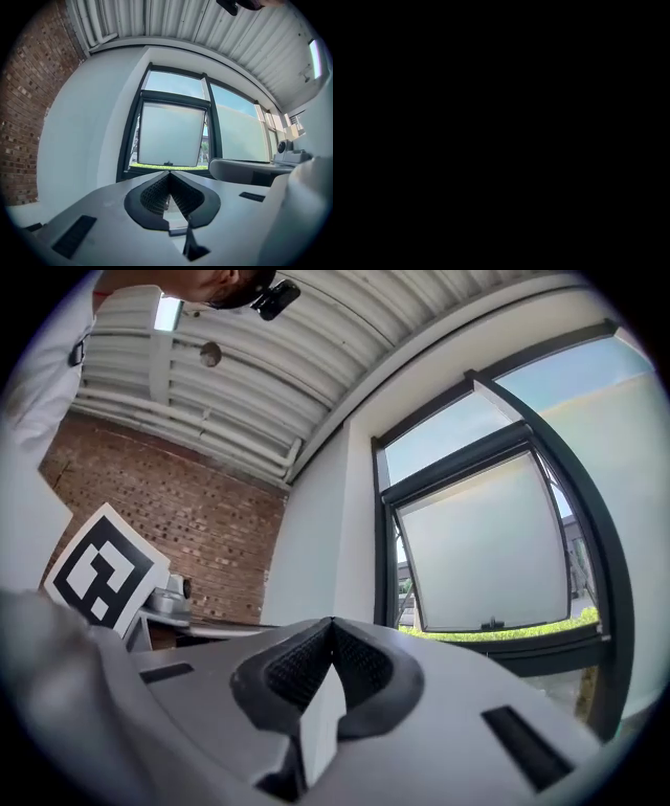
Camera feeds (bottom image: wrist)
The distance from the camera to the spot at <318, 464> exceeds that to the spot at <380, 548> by 55.8 cm.
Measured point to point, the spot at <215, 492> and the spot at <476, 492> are 205.8 cm apart.
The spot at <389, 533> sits 82.7 cm from the camera.
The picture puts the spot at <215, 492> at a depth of 134.3 cm.
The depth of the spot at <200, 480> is 126.5 cm.
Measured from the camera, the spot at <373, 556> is 79.8 cm away.
